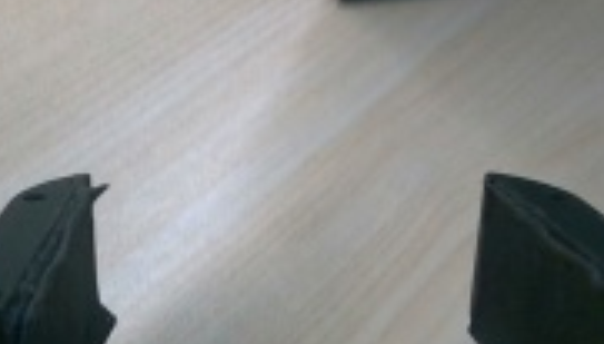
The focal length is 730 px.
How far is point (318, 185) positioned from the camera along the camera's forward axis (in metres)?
0.158

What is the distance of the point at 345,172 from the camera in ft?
0.528

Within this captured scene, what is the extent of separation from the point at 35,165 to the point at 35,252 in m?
0.072

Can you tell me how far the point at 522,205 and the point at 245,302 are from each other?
64mm

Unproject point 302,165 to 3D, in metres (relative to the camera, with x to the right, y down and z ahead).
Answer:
(-0.001, -0.001, 0.159)

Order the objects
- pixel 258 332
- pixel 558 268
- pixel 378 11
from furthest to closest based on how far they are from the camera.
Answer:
pixel 378 11 > pixel 258 332 > pixel 558 268

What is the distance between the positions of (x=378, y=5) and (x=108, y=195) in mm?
89

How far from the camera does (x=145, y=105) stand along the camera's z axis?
157 mm

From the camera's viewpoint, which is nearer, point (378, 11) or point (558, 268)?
point (558, 268)

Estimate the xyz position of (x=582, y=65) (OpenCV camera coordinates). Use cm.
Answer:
(7.2, -2.8, 19.7)

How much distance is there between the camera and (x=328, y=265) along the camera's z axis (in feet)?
0.488

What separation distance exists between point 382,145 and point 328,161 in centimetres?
1.4

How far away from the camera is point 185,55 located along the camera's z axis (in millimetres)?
166

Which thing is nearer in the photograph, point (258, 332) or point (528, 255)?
point (528, 255)

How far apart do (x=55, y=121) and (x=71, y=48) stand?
0.020 metres

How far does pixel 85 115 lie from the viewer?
0.151 metres

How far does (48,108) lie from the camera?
0.150 m

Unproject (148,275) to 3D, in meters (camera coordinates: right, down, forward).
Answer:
(-0.030, 0.020, 0.137)

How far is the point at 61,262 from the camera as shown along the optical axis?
0.079 metres

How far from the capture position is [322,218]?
0.154 metres

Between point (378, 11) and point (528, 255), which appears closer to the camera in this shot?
point (528, 255)

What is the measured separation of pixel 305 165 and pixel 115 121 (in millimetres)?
42

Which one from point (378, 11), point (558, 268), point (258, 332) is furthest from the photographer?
point (378, 11)
